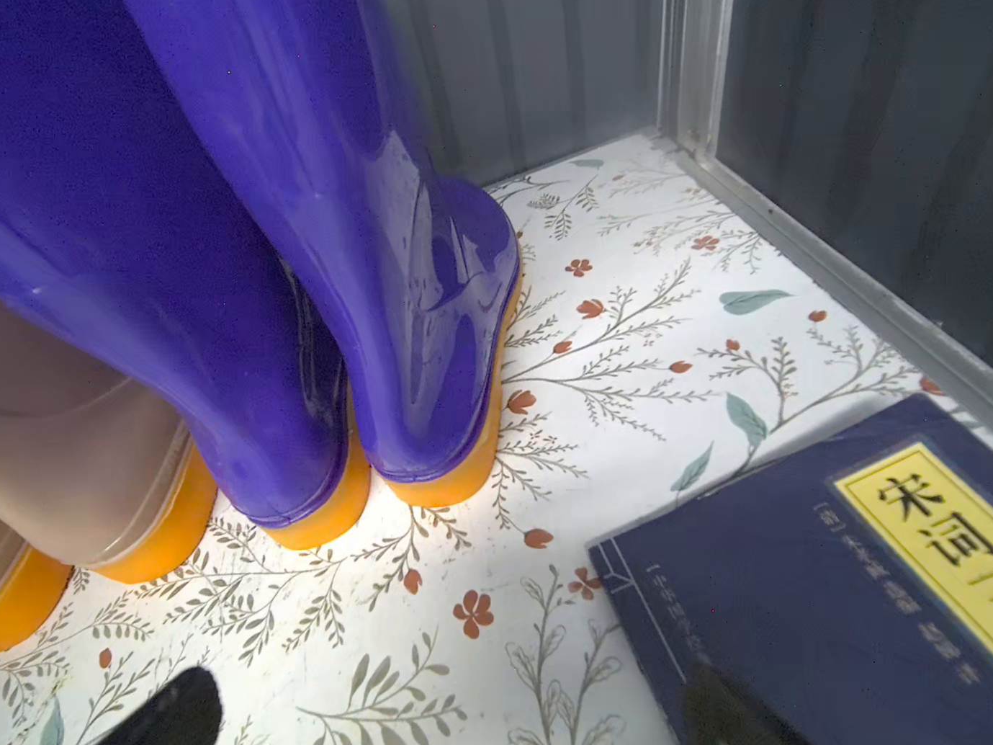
Say whether the dark blue book is left of the gripper. Reply YES or NO.
NO.
how much sideways and how much vertical for the gripper to target the glossy purple rubber boot at [395, 240]
Round it. Say it as you would aloud.
Two centimetres to the left / seven centimetres up.
Tool tip moves 16 centimetres along its heading. Still short of the glossy purple rubber boot at [395, 240] afterwards? Reply YES or NO.
NO.
How much more must the gripper move forward for its fingers to be level with the dark blue book? Round it. Say it as you would aloud.
Four centimetres.
